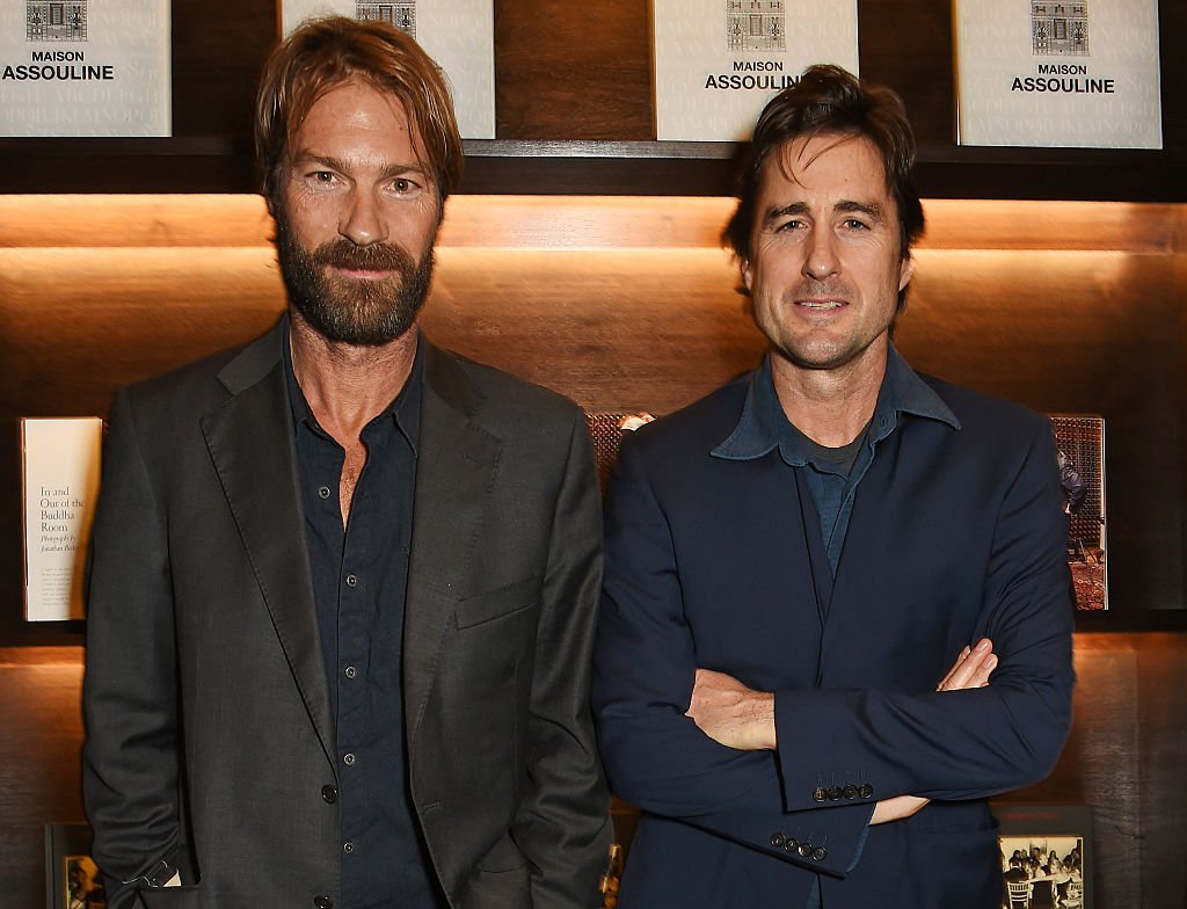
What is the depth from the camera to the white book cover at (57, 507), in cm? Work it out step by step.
Edges: (60, 418), (60, 622)
Real size across the view ≈ 39.2 cm
Apparent size = 622 - 418 = 204 px
Focal length ≈ 1270 px
Depth = focal length · real size / apparent size = 1270 · 39.2 / 204 = 244.0 cm
